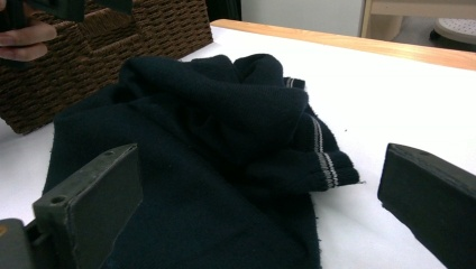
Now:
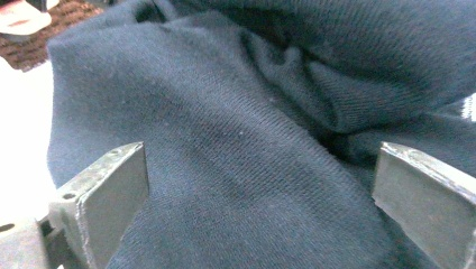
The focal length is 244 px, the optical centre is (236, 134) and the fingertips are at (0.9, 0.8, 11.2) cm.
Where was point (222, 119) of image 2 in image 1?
[160, 158]
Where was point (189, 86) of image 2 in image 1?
[141, 141]
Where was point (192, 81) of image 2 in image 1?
[143, 137]
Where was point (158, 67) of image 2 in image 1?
[124, 130]
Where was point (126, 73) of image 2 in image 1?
[104, 135]
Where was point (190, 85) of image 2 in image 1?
[141, 140]
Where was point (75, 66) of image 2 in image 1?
[72, 132]
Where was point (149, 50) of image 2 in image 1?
[119, 120]
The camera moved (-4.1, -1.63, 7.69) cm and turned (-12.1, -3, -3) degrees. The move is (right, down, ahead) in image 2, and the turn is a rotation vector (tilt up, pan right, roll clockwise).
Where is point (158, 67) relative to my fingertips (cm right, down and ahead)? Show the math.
In image 1: (124, 130)
Lens distortion: small, but there's too little parallax to triangulate reliably
Depth ≈ 14.5 cm
Right of the camera = (x − centre x) × depth ÷ focal length = (158 − 236) × 14.5 ÷ 244 = -4.6 cm
Down from the camera = (y − centre y) × depth ÷ focal length = (67 − 134) × 14.5 ÷ 244 = -4.0 cm
From the fingertips = (right, down, depth) − fingertips = (-4.6, -4.0, 14.5) − (0.9, 0.8, 11.2) = (-5.5, -4.8, 3.3) cm
Is that point where the fingertips would close? no
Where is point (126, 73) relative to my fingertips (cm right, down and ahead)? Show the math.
In image 1: (104, 135)
Lens distortion: small
Without the rotation = (104, 135) rotated by (12.1, 3, 3) degrees = (119, 77)
Disparity in x = 119 − 126 = -7 px, too small to triangulate
Depth ≈ 14.3 cm
Right of the camera = (x − centre x) × depth ÷ focal length = (126 − 236) × 14.3 ÷ 244 = -6.4 cm
Down from the camera = (y − centre y) × depth ÷ focal length = (73 − 134) × 14.3 ÷ 244 = -3.6 cm
From the fingertips = (right, down, depth) − fingertips = (-6.4, -3.6, 14.3) − (0.9, 0.8, 11.2) = (-7.3, -4.4, 3.1) cm
Is that point where the fingertips would close? no
